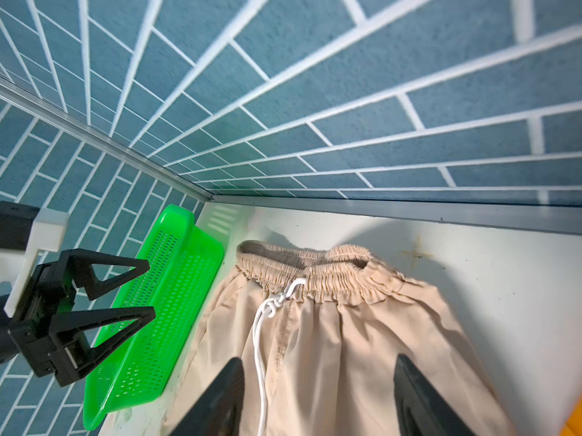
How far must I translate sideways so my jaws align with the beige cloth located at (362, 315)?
46 mm to the right, approximately.
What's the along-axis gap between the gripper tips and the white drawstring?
143 mm.
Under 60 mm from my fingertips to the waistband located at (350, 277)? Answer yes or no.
no
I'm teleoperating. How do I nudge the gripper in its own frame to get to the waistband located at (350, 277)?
The gripper should go 38 mm to the right, 57 mm down and 122 mm forward.
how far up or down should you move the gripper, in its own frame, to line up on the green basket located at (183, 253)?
Move the gripper 147 mm down.
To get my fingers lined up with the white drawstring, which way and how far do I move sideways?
Should be 37 mm to the left.
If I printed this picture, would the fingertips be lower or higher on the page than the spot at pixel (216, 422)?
In the picture, the fingertips appear higher than the spot at pixel (216, 422).
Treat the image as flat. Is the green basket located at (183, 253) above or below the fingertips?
In the image, the green basket located at (183, 253) is above the fingertips.
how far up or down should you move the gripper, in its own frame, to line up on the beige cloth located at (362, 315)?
Move the gripper 76 mm down.
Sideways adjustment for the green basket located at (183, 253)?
221 mm to the left.
